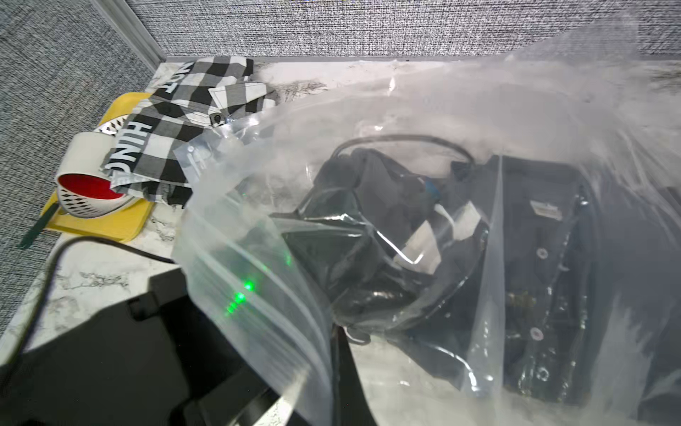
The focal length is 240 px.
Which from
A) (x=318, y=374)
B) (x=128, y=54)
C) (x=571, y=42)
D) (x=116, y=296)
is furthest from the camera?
(x=128, y=54)

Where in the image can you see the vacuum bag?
[258,294]

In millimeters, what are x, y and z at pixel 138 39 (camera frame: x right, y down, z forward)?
(-477, -385, 588)

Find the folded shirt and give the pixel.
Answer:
[542, 277]

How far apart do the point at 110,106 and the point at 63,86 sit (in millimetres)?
74

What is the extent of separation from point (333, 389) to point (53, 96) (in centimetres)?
73.8

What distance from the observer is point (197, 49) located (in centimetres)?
59.9

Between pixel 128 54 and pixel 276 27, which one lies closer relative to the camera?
pixel 276 27

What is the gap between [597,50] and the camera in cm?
42.2

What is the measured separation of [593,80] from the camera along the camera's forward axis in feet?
1.328

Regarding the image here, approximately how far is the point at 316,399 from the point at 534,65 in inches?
24.04

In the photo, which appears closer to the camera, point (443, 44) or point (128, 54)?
point (443, 44)

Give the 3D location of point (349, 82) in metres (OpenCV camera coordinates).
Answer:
(0.036, -0.239, 0.489)

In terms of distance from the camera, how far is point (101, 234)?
1.357 ft

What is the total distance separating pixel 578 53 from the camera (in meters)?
0.432

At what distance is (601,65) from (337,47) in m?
0.483

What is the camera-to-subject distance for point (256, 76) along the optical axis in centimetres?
53.5

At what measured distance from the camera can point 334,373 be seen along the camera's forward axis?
6.9 centimetres

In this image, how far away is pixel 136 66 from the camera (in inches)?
23.97
